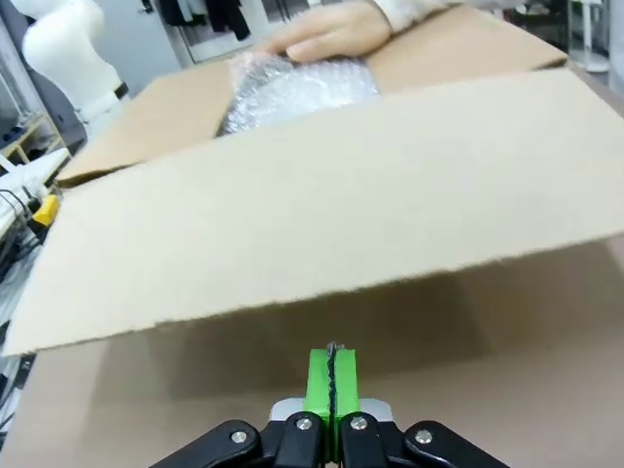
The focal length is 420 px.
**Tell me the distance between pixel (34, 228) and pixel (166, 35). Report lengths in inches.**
139.7 in

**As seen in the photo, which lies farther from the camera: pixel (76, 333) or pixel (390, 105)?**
Pixel (390, 105)

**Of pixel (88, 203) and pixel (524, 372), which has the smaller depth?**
Pixel (524, 372)

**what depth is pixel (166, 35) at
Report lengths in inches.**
140.3 in

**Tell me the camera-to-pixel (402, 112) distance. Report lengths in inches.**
8.1 in

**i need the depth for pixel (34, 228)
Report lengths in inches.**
27.4 in

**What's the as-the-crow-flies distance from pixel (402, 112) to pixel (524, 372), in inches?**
5.8 in

